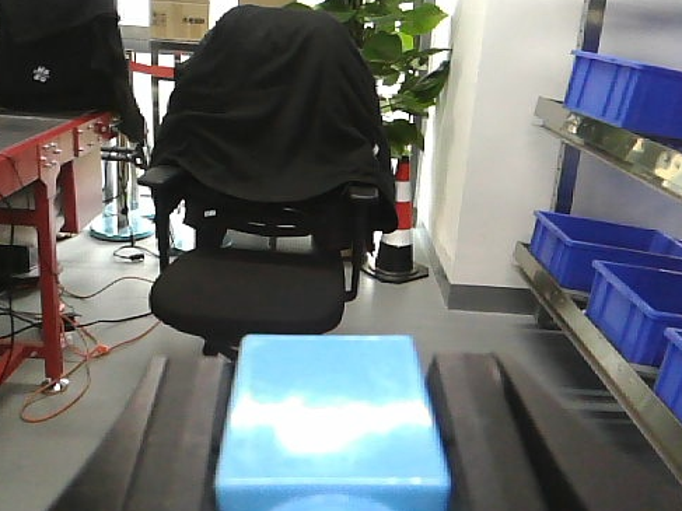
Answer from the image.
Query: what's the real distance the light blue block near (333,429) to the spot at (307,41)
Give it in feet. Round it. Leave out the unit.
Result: 6
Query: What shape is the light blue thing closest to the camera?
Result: Roughly a rectangular block
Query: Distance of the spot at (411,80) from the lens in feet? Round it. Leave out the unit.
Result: 10
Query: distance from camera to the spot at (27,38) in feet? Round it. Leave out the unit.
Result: 7
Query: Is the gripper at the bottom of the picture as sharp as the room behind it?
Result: No, the gripper fingers look blurry while the room behind is clearer.
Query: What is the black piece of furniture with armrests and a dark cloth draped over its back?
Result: An office chair
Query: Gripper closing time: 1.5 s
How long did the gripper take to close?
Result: 1.5 s
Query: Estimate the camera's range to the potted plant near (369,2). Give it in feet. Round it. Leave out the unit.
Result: 9
